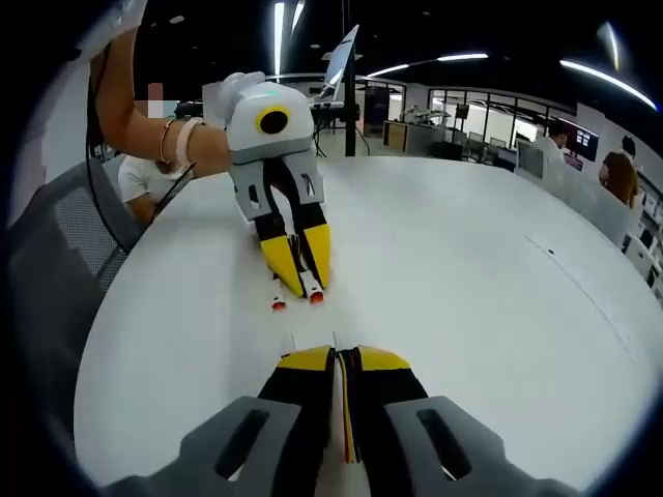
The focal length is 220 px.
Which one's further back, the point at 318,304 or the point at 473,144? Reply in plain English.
It would be the point at 473,144.

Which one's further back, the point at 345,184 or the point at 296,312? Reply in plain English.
It would be the point at 345,184.

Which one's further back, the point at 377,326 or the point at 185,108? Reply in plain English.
It would be the point at 185,108.

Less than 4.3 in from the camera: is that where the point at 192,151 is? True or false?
False

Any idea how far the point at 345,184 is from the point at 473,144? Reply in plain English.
About 211.1 in apart.

